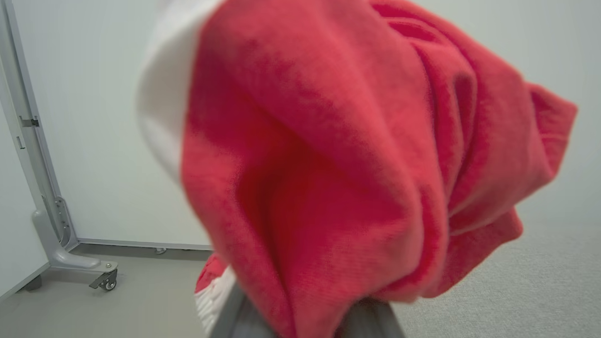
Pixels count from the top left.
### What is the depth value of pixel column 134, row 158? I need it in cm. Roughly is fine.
82 centimetres

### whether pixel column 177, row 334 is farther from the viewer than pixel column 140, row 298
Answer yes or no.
No

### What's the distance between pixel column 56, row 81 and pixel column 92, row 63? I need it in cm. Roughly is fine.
14 centimetres

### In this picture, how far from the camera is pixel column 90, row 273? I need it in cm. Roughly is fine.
81 centimetres

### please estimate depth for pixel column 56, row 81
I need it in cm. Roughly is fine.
75 centimetres

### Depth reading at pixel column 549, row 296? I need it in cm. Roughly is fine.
33 centimetres

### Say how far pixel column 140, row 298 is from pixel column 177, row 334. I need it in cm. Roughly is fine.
20 centimetres

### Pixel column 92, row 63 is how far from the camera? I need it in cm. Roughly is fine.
73 centimetres

